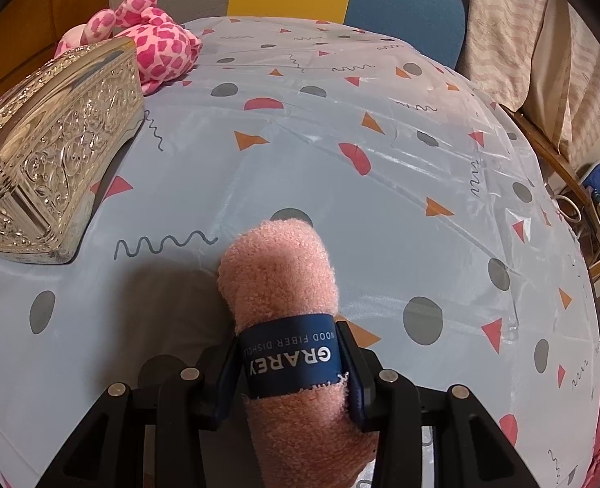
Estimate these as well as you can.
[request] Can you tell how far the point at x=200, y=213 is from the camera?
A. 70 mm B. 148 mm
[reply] B
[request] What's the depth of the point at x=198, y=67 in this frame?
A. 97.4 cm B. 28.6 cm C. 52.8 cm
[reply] B
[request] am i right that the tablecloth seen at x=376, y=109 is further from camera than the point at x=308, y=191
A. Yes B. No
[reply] A
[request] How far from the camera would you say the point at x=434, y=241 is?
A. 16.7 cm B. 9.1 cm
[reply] A
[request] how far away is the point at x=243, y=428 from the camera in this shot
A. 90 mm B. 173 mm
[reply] A
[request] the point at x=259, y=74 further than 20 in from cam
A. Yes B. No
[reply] B
